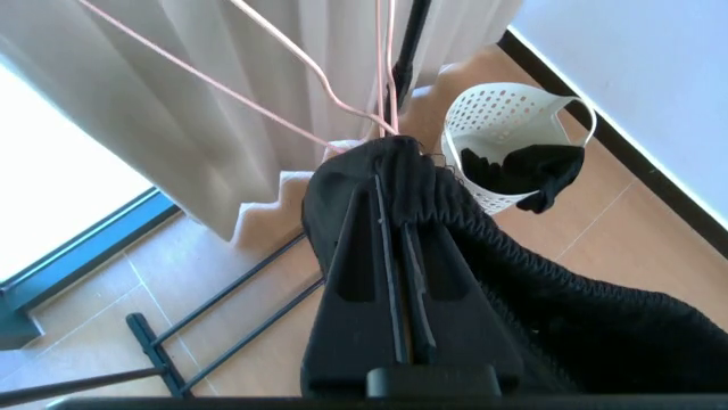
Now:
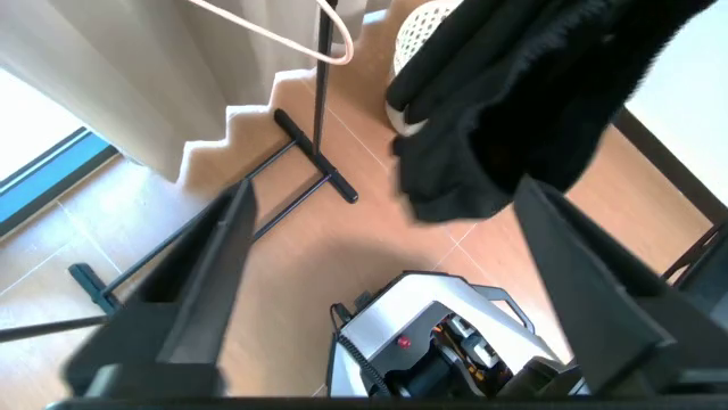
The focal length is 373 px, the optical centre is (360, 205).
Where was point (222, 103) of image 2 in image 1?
[277, 167]
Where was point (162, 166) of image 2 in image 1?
[218, 225]
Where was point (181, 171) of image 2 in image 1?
[235, 230]
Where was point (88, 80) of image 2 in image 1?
[174, 158]
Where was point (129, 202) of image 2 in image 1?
[185, 257]
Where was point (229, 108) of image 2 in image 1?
[282, 173]
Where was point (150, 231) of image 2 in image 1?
[202, 286]
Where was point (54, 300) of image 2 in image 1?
[108, 347]
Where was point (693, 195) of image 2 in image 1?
out of view
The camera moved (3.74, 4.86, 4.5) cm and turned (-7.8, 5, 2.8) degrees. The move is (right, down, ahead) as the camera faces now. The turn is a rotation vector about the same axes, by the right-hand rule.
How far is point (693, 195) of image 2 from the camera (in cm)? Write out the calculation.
Same point in image 1: out of view, so can't triangulate
Estimated depth ≈ 142.5 cm
